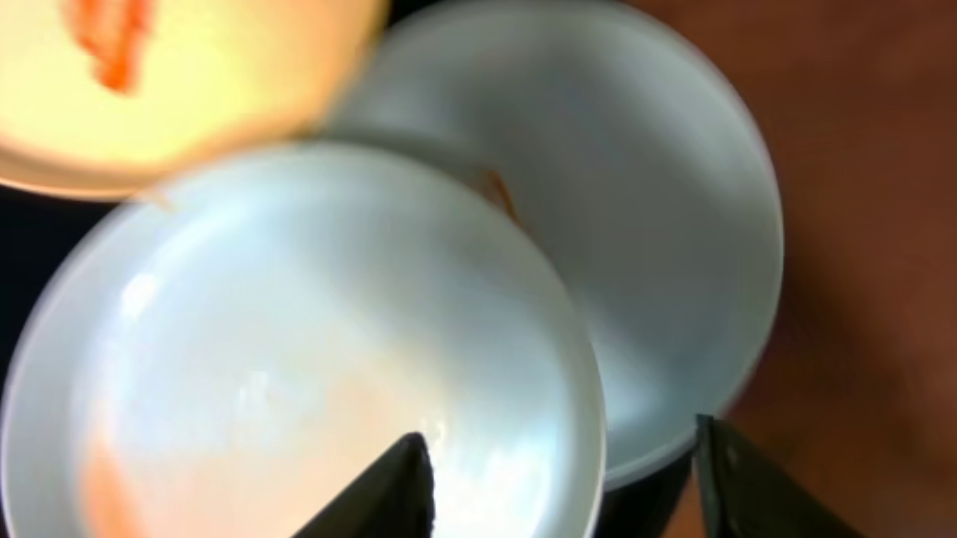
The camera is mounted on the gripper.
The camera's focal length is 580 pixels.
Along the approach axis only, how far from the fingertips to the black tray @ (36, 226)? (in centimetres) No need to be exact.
12
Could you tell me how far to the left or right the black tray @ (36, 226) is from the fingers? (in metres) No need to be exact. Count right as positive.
-0.18
